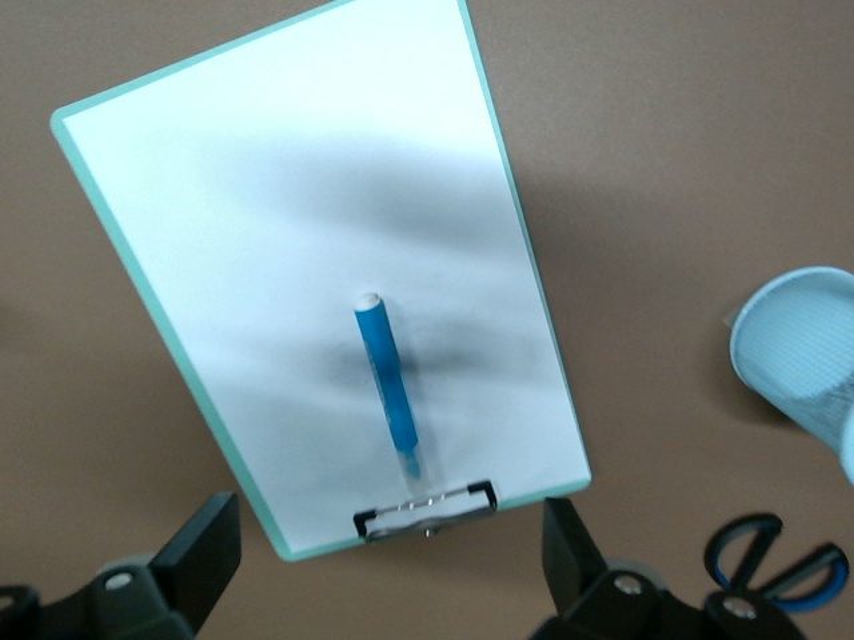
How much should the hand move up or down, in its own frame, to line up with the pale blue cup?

1.3 inches up.

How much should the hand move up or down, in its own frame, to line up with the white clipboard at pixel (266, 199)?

4.4 inches up.

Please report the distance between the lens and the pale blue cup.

10.7 inches.

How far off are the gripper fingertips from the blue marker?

5.5 inches.

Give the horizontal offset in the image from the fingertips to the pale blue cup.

8.2 inches to the right.

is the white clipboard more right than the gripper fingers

No.

